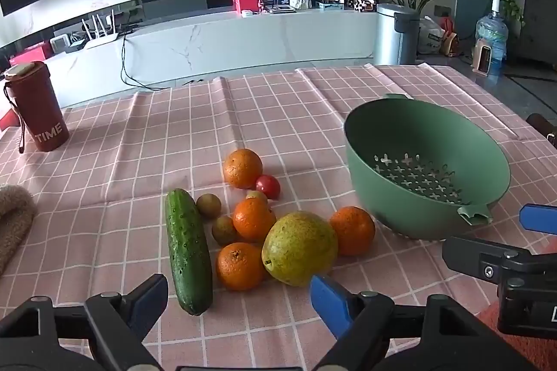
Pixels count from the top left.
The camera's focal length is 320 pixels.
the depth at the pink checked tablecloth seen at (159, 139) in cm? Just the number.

48.4

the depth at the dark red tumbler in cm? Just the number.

45.3

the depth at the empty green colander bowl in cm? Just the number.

37.3

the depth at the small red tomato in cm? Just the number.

35.0

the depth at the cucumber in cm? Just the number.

27.7

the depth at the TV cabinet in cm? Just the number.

160.5

